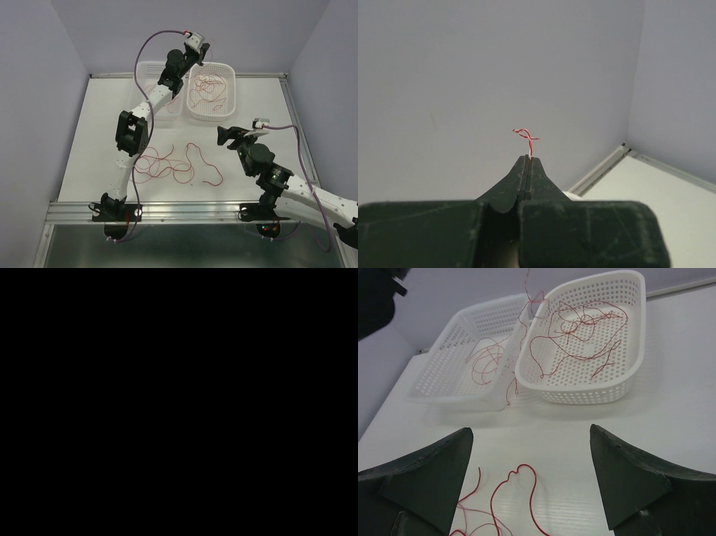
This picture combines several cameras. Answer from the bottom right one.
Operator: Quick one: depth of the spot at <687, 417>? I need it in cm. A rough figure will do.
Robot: 35
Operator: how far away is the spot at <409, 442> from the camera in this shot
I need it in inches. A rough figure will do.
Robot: 23
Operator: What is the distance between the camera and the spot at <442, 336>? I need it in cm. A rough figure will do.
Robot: 62
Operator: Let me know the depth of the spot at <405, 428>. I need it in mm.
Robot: 617
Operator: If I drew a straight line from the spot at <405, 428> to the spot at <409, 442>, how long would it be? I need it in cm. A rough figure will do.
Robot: 6
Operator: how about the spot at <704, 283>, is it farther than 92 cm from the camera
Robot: no
